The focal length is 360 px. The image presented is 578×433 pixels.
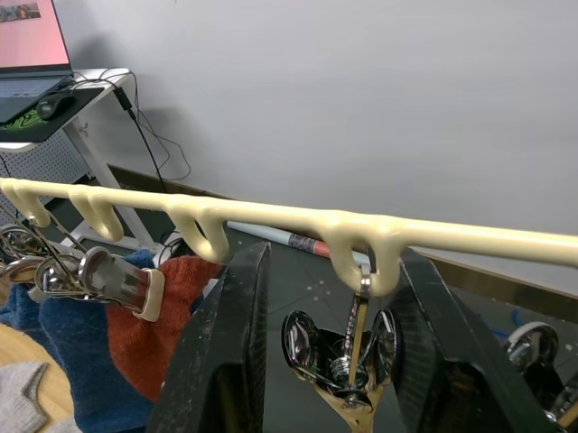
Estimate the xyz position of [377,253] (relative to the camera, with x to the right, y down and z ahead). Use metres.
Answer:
(0.018, 0.008, 0.073)

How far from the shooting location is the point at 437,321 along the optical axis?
2.50 inches

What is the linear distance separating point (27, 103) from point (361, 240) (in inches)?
45.66

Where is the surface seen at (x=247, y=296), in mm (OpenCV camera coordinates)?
(-8, 16, 71)

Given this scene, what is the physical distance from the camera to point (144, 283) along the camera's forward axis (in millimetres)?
125

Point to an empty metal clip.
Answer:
[351,354]

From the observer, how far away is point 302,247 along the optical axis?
44.31 inches

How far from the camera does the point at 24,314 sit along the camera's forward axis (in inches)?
5.92

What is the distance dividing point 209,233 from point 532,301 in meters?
1.11

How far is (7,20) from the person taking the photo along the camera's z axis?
1006 mm

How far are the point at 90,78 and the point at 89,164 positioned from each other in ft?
0.82

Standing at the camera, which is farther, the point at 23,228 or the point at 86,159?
the point at 86,159

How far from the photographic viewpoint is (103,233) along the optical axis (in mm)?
114

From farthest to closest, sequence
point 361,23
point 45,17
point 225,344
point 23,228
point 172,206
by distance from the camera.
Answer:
point 45,17 > point 361,23 > point 23,228 > point 172,206 > point 225,344

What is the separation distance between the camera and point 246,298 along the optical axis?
0.231 feet

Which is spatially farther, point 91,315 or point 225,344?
point 91,315

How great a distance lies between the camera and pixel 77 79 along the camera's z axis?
99.9cm
